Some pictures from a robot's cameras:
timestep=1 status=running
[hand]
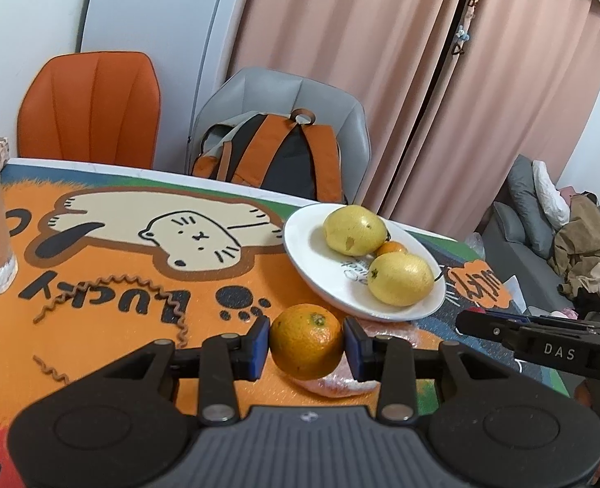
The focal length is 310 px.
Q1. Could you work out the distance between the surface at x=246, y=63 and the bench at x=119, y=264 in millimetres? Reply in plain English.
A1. That's roughly 1302 mm.

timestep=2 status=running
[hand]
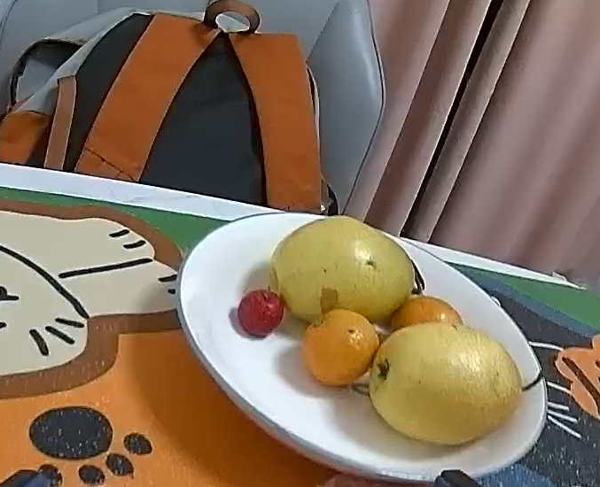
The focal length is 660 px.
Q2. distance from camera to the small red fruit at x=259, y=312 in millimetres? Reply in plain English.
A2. I'd estimate 349 mm.

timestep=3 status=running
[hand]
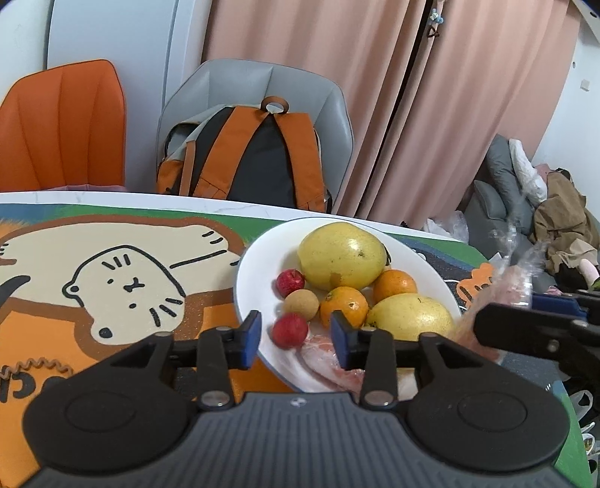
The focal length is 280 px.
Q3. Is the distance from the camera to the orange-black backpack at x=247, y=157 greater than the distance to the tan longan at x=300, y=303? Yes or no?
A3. Yes.

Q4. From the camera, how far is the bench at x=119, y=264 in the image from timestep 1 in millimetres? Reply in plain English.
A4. Around 276 mm.

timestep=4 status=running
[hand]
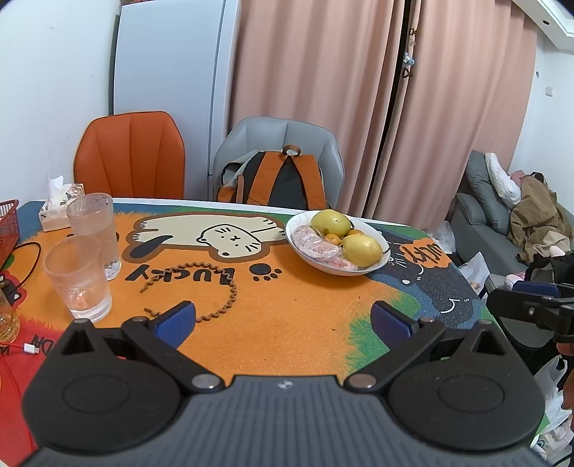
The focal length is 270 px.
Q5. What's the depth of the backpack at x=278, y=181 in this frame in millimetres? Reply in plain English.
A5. About 864 mm from the camera.

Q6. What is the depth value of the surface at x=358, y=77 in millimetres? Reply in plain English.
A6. Its depth is about 1384 mm.

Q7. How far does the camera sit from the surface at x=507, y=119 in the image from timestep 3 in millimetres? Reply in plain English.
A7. 1400 mm, roughly.

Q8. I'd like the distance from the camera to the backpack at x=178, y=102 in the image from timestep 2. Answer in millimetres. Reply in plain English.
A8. Estimated at 687 mm.

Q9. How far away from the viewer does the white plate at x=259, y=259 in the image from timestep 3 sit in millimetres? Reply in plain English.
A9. Depth: 233 mm.

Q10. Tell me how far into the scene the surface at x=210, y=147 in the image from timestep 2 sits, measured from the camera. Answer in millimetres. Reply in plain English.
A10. Close to 682 mm.

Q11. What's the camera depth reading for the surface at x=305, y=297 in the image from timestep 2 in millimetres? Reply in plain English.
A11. It's 351 mm away.

